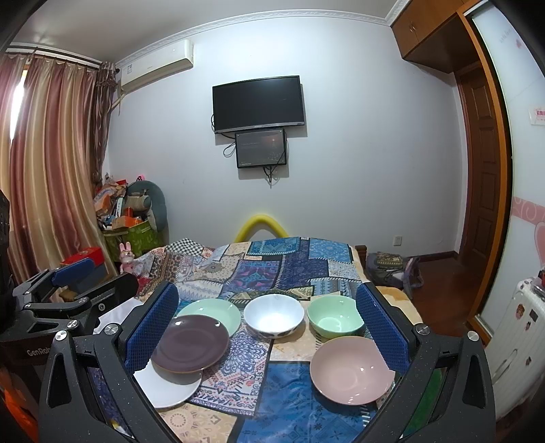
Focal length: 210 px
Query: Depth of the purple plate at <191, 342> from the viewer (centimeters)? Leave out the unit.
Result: 41.3
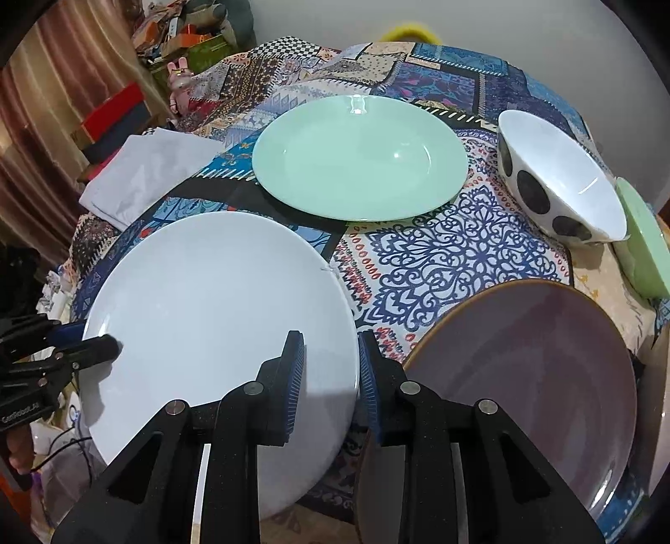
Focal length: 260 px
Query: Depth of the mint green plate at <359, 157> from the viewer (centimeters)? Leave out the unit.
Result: 20.4
